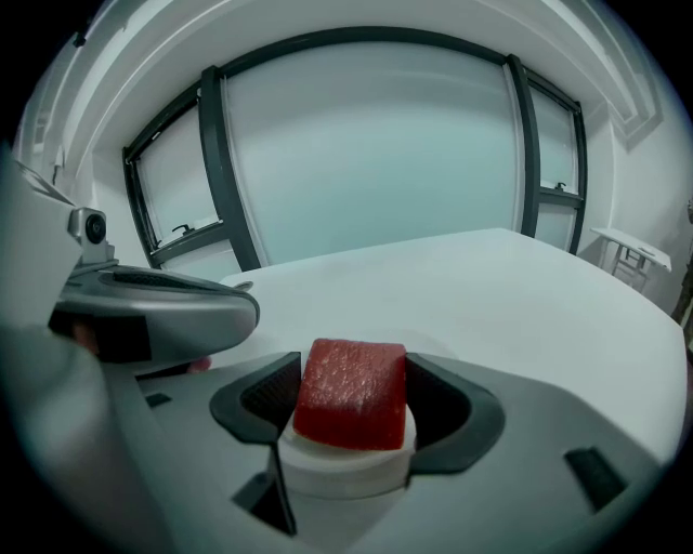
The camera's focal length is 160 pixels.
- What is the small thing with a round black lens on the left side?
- It looks like a small camera mounted on top of a grey device.
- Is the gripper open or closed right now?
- Partly closed, around an object
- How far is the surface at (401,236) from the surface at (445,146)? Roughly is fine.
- 52 cm
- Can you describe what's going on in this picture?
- A fisheye view shows a grey gripper with black jaws holding a glossy red block that sits on a round white piece, above a white table. Another grey device with a small camera is on the left. Behind the table is a white room with large frosted windows in dark frames and a small white table off to the right.
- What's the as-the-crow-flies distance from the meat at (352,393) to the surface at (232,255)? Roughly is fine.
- 99 cm
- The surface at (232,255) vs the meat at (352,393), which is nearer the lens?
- the meat at (352,393)
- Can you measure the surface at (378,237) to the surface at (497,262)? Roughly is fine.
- 61 cm
